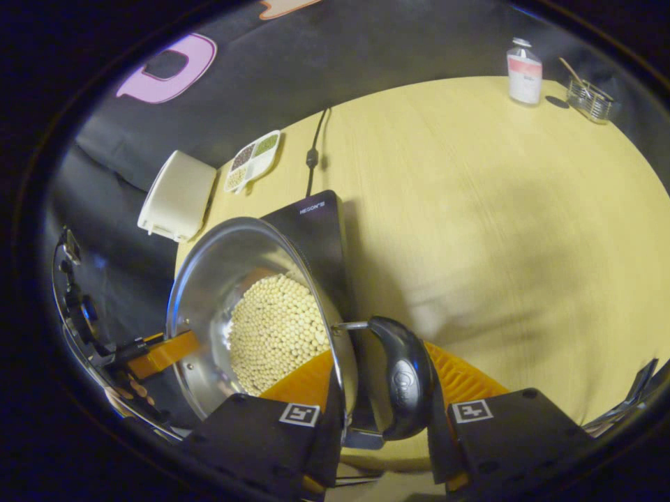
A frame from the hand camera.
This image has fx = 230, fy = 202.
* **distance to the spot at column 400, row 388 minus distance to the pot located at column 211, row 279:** -16.6 cm
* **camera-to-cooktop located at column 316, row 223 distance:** 25.7 cm
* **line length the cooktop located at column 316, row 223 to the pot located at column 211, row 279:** 15.5 cm
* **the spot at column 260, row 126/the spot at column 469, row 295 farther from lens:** the spot at column 260, row 126
